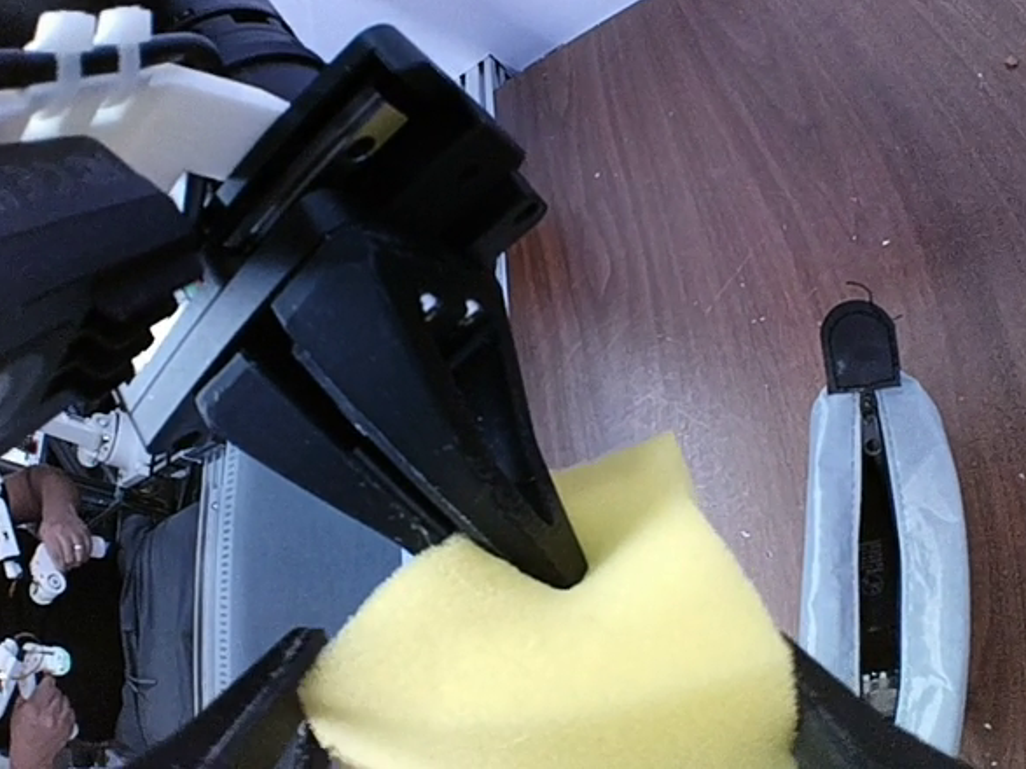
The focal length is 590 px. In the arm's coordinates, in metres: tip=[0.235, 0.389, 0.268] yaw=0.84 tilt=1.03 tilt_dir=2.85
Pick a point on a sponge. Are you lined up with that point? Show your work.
Sponge: at (567, 666)
Where the gripper would land if it went straight down: (532, 663)
Offset right in the picture ≈ 0.014 m
Offset up in the picture ≈ 0.001 m
Picture right, in the arm's axes = (cos(yaw), sin(yaw)) = (cos(0.84), sin(0.84)) = (0.667, 0.745)
Picture up, in the arm's axes = (-sin(yaw), cos(yaw)) = (-0.745, 0.667)
Move = offset right × picture right + offset up × picture up = 0.014 × (0.667, 0.745) + 0.001 × (-0.745, 0.667) = (0.009, 0.011) m
Target = tip + move = (0.235, 0.389) + (0.009, 0.011) = (0.244, 0.400) m
Distance to move = √(0.009² + 0.011²) = 0.014 m
Lined up (within 0.02 m)? 0.014 < 0.02, so yes
